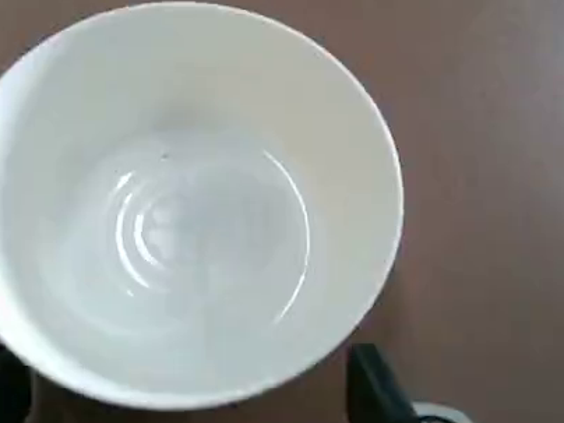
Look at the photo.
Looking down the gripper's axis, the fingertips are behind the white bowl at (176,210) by 3.2 centimetres.
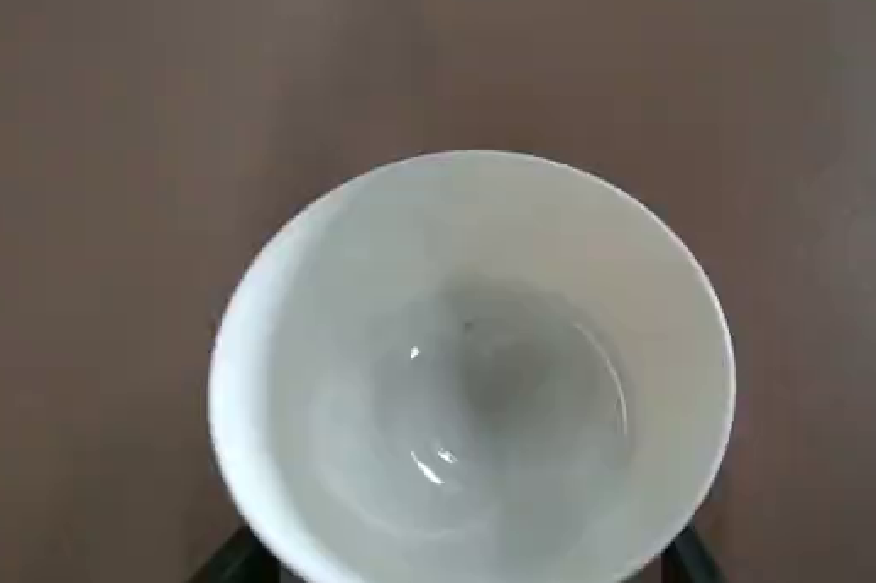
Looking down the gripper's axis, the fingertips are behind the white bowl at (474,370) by 3.8 centimetres.
